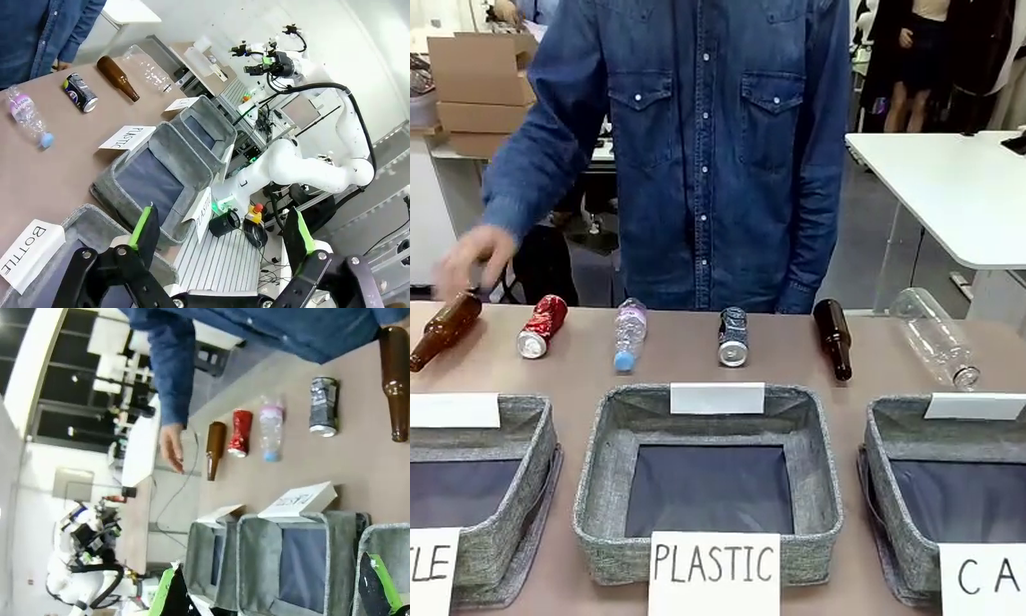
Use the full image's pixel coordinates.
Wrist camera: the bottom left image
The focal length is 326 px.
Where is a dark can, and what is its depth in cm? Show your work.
Pixel: (323, 406)
Edge pixels: (310, 405), (336, 407)
Apparent size = sqrt((336 - 310)**2 + (407 - 405)**2) = 26 px
Real size ~ 5.1 cm
Depth = focal length * real size / apparent size = 326 * 5.1 / 26 = 63.9 cm
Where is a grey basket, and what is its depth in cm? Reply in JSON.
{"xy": [402, 551], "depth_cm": 42.7}
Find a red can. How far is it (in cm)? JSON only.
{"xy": [242, 432], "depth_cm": 87.1}
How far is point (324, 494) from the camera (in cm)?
54.4
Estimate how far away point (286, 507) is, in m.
0.561
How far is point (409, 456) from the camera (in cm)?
46.4
